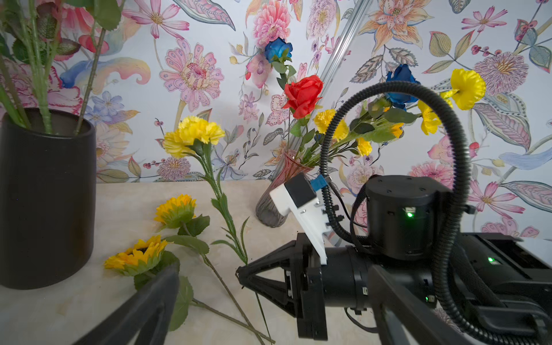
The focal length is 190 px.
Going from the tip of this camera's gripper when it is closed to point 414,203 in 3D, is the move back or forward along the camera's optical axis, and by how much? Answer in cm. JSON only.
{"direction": "forward", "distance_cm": 6.8}

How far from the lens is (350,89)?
28.73 inches

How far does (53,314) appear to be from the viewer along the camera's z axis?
24.7 centimetres

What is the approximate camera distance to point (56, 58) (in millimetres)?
327

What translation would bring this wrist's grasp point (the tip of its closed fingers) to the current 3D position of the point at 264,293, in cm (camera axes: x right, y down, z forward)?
(-1.0, 9.0, 13.6)

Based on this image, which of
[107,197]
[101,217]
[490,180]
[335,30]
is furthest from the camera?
[335,30]

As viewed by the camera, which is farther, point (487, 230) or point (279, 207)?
point (487, 230)

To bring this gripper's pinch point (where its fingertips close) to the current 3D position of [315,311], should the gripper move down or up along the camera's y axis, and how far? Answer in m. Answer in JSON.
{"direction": "down", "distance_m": 0.074}

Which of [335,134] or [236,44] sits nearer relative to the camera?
[335,134]

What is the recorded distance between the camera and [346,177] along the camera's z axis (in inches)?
28.82

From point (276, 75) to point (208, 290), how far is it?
23.08 inches

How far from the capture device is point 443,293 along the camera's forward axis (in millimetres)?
166

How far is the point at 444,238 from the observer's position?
0.162 meters

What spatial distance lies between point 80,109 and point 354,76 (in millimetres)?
793

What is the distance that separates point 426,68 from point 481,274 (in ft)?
2.034

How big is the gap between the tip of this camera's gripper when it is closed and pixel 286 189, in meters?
0.119

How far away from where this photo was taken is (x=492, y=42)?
49.5cm

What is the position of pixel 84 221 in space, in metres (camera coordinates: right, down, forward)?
(-0.259, 0.068, 0.265)

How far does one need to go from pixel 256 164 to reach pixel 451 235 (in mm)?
687

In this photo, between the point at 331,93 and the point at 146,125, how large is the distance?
65.3 cm

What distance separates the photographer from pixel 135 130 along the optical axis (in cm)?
45.6

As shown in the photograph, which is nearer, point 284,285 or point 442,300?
point 442,300

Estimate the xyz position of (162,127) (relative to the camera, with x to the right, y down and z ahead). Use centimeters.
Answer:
(-28.3, -9.6, 49.3)

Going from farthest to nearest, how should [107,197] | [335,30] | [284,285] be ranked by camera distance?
1. [335,30]
2. [107,197]
3. [284,285]

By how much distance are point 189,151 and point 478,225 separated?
0.709m

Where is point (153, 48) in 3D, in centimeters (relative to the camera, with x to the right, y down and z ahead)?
(-24.9, -23.2, 40.0)

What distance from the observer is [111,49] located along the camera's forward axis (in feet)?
1.189
